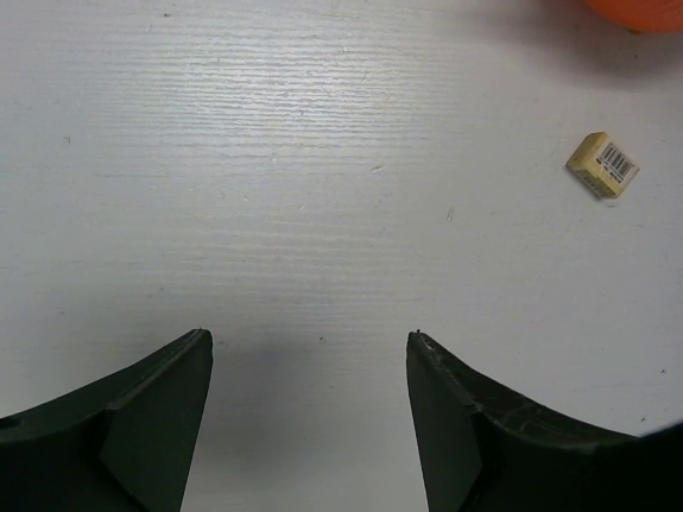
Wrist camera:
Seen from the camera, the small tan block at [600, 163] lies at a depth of 25.4 centimeters.
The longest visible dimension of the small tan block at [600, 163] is 3.5 centimeters.
